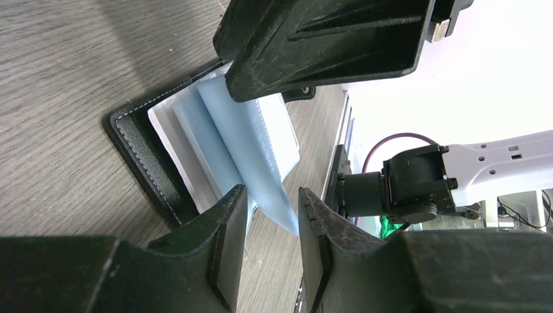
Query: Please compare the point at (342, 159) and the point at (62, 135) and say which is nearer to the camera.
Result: The point at (62, 135)
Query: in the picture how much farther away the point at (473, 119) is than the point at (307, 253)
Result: 50.0 centimetres
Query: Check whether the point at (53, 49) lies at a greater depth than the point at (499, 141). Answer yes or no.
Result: No
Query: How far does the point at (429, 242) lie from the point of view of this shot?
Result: 3.3 centimetres
